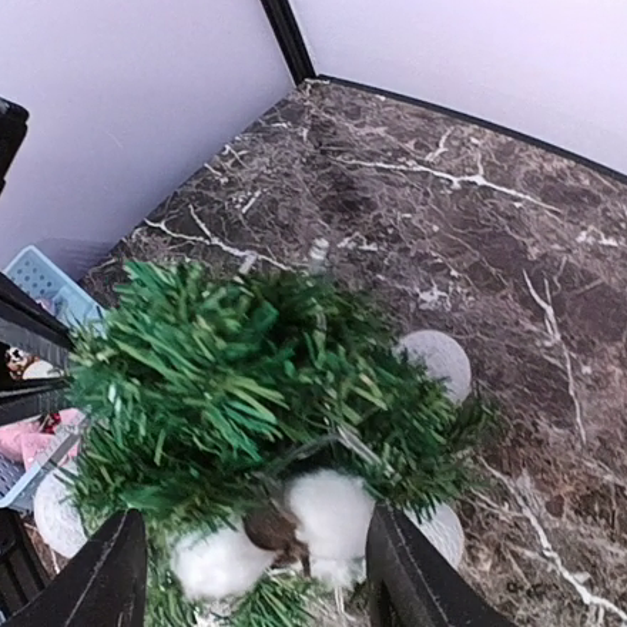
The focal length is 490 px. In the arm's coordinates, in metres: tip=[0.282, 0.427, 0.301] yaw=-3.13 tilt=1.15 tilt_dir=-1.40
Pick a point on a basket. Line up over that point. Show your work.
Basket: at (6, 490)
Going straight down, the gripper lands at: (323, 561)
Error right in the image ≈ -0.338 m
Error up in the image ≈ 0.077 m
Image right, in the arm's axes = (cos(yaw), sin(yaw)) = (cos(-3.13), sin(-3.13)) = (-1.000, -0.012)
Image up, in the arm's axes = (-sin(yaw), cos(yaw)) = (0.012, -1.000)
Move = error right × image right + error up × image up = -0.338 × (-1.000, -0.012) + 0.077 × (0.012, -1.000) = (0.339, -0.073) m
Goal = tip + move = (0.282, 0.427) + (0.339, -0.073) = (0.621, 0.354) m
Distance to move = √(0.339² + (-0.073)²) = 0.347 m
Lined up before the move (within 0.02 m)? 0.347 ≥ 0.02, so no
